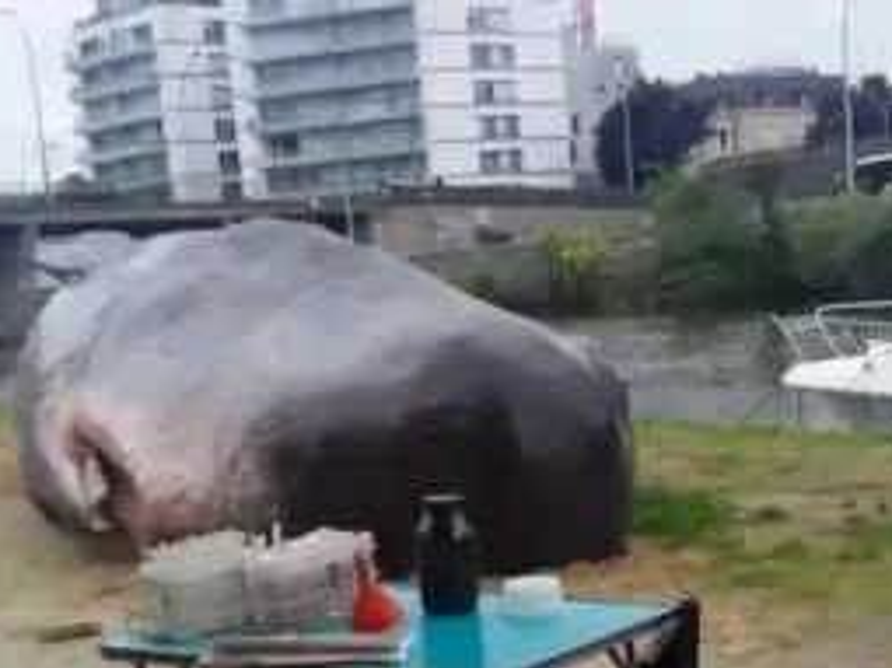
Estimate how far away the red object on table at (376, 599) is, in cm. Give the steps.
Opposite edges: (367, 555), (367, 633)
Real span ≈ 13.5 cm
Apparent span = 633 − 555 = 78 px
Focal length ≈ 2020 px
Distance = focal length × real span ÷ apparent span = 2020 × 13.5 ÷ 78 = 349.6 cm
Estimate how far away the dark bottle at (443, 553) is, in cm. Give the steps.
Opposite edges: (443, 493), (450, 616)
Real span ≈ 21.9 cm
Apparent span = √((450 − 443)² + (616 − 493)²) = 123 px
Distance = focal length × real span ÷ apparent span = 2020 × 21.9 ÷ 123 = 359.7 cm
